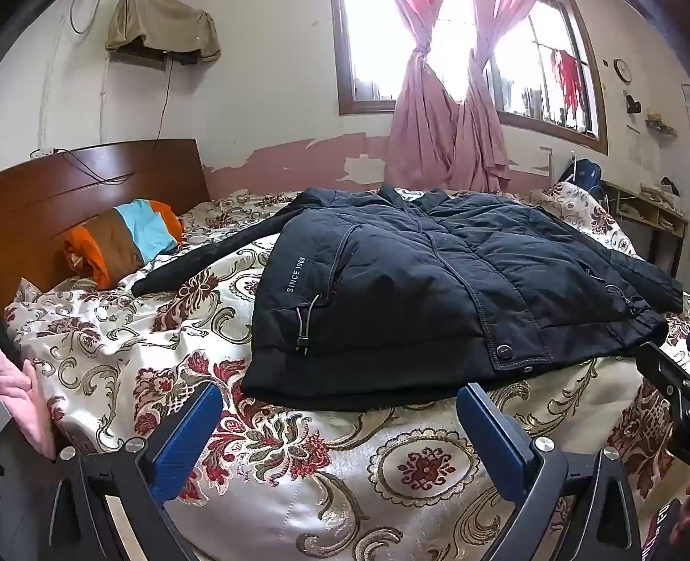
farther item, point x=532, y=289 vs point x=329, y=128: point x=329, y=128
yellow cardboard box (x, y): Can't see any yellow cardboard box.
the large dark navy padded jacket near x=436, y=279 distance from lens (inches): 10.1
